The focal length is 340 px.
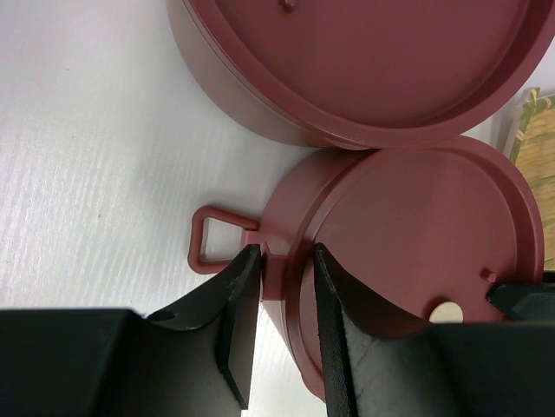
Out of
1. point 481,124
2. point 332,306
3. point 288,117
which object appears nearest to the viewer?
point 332,306

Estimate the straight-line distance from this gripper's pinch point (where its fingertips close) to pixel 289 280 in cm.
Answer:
1.6

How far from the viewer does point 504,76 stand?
12.2 centimetres

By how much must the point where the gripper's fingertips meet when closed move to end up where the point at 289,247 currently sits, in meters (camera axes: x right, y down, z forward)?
(0.002, -0.004, -0.012)

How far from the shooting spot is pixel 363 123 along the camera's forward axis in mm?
115

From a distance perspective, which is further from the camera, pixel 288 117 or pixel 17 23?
pixel 17 23

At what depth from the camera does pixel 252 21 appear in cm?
10.0

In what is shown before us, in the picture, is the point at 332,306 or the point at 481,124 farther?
the point at 481,124

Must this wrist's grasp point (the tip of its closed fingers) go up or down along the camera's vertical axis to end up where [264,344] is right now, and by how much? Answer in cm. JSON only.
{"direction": "down", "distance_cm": 6.4}

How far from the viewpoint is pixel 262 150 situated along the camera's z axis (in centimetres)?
18.5

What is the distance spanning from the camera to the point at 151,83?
6.50 inches

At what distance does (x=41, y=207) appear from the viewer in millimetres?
162

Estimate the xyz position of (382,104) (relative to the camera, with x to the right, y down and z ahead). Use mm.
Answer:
(35, -36, 117)

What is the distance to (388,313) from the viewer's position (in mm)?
75

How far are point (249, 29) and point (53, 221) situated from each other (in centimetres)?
13.5

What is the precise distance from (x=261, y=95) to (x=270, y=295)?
7.9 cm

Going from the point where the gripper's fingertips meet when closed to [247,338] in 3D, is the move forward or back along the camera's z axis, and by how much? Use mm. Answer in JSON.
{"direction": "back", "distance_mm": 47}

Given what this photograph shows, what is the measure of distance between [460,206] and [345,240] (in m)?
0.067

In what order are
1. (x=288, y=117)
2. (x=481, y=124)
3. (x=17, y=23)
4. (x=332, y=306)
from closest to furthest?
(x=332, y=306) < (x=288, y=117) < (x=17, y=23) < (x=481, y=124)

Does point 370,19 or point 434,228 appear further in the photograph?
point 434,228

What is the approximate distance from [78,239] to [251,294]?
0.362ft

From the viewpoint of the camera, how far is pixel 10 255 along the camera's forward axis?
163 millimetres

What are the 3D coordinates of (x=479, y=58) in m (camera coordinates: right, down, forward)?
(0.074, -0.056, 0.125)

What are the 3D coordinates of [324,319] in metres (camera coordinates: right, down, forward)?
(0.012, 0.030, 0.092)

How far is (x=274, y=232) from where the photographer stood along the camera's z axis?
0.161 m

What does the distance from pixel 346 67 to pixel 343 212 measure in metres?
0.063

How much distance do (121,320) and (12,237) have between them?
0.559 feet
